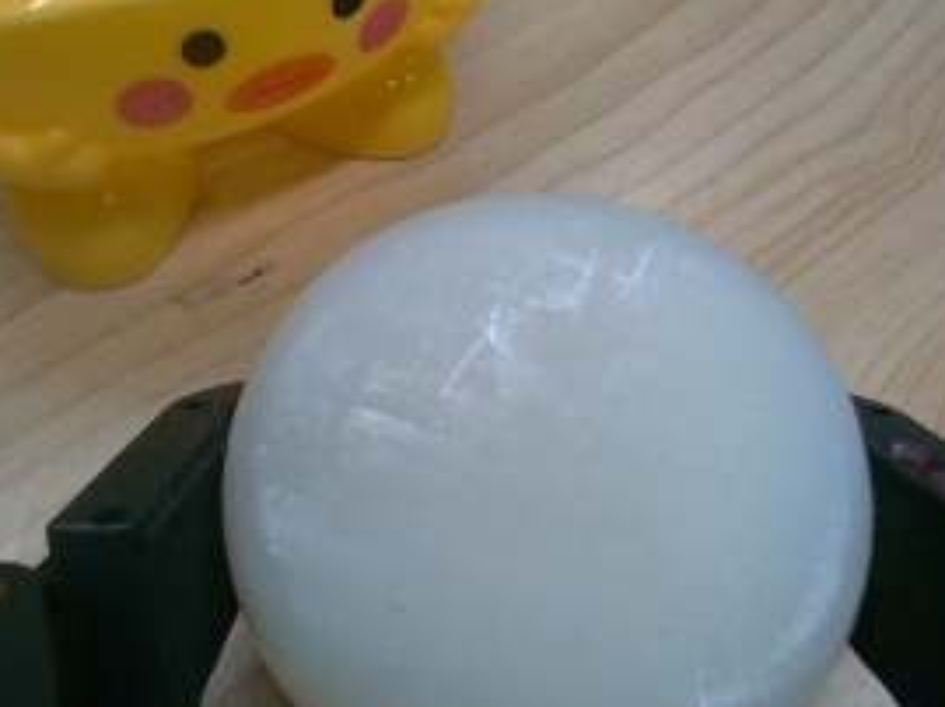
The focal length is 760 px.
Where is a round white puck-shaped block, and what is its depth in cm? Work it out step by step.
Position in the image: (547, 484)
Endpoints: (225, 500), (869, 500)
Span in the image = 869 - 225 = 644 px
Real span ≈ 5.8 cm
Depth = focal length * real span / span in the image = 760 * 5.8 / 644 = 6.8 cm
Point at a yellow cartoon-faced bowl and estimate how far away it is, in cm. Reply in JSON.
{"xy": [57, 75], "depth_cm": 9.2}
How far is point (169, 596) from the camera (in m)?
0.07
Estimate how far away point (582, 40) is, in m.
0.17
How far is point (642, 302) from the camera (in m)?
0.07
